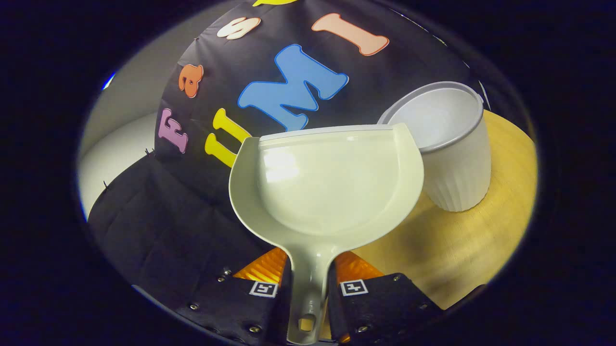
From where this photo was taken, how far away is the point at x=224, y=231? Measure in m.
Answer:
Somewhere near 0.716 m.
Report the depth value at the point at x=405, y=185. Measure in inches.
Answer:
Close to 5.0 in.
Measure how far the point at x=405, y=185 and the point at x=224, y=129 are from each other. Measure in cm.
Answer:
75.6 cm or so.
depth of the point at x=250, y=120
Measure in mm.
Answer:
Around 611 mm.
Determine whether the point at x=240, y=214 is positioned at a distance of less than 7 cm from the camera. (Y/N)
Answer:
N
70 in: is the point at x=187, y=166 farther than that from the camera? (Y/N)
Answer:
N
